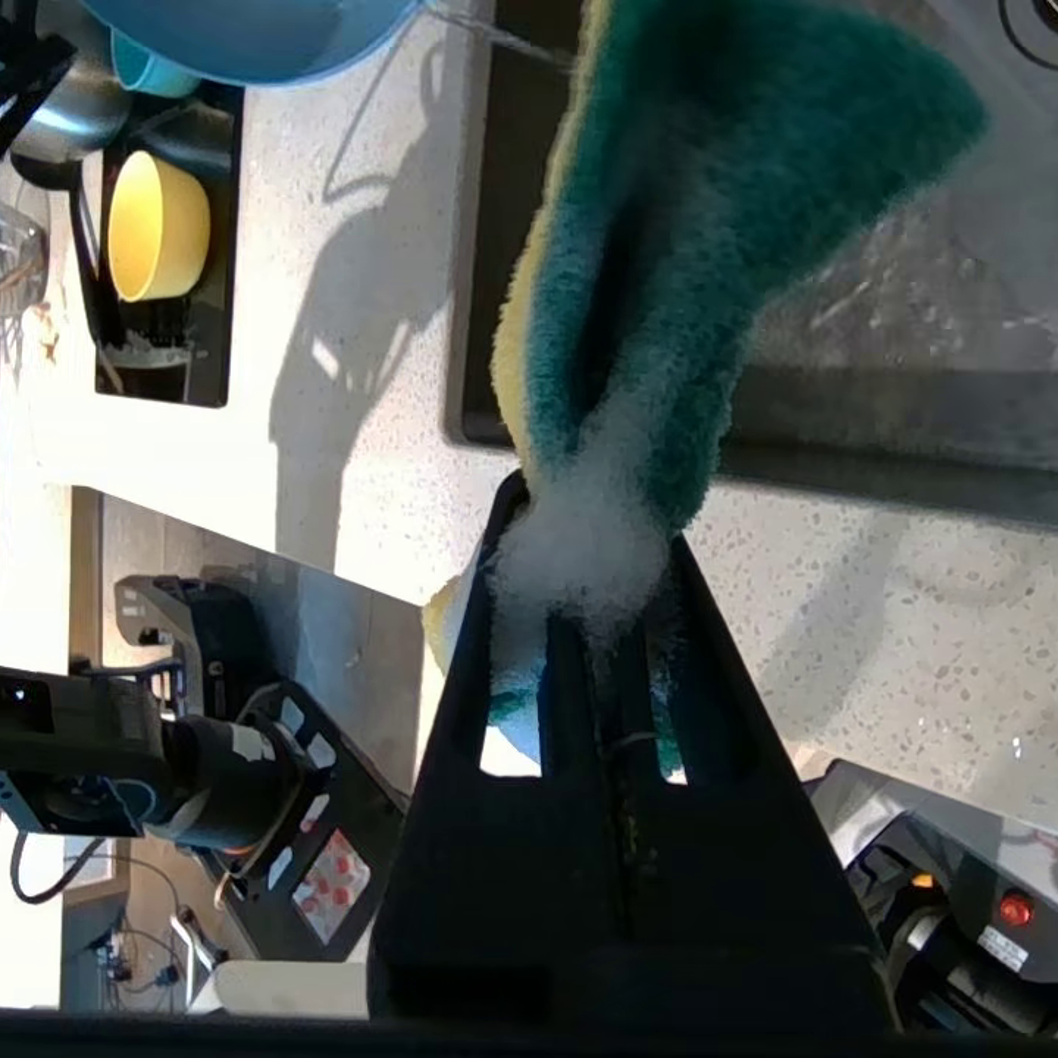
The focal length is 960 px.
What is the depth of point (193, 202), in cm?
78.6
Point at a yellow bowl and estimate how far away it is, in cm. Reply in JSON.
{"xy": [153, 244], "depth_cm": 78.6}
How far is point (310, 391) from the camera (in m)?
0.686
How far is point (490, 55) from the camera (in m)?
0.542
